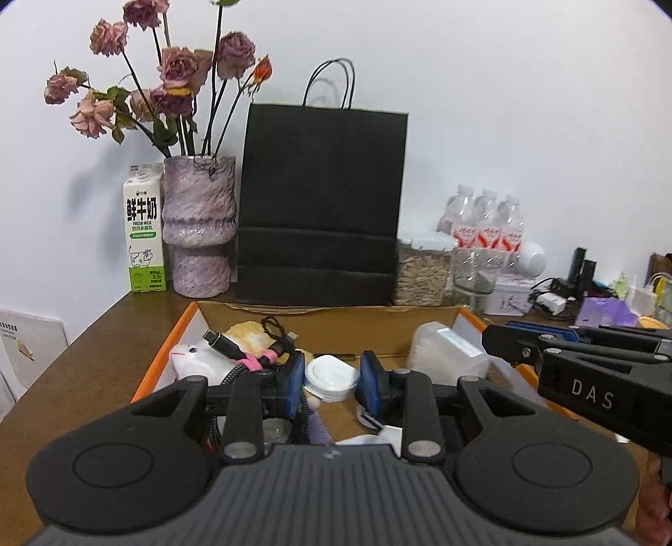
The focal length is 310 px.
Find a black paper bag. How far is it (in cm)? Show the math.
Location: (321, 206)
Endpoints: (239, 202), (399, 212)
Span in the image = sqrt((399 - 239)^2 + (212 - 202)^2) = 160 px
True span ≈ 25.3 cm
Depth = focal length * true span / span in the image = 310 * 25.3 / 160 = 49.0 cm
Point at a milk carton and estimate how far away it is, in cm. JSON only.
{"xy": [143, 229], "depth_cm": 47.9}
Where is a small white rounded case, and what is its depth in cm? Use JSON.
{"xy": [332, 377], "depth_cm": 14.6}
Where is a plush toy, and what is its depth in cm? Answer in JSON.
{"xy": [191, 357], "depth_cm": 21.6}
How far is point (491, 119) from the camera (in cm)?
54.5
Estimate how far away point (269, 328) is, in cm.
24.9
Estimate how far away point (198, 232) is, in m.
0.463
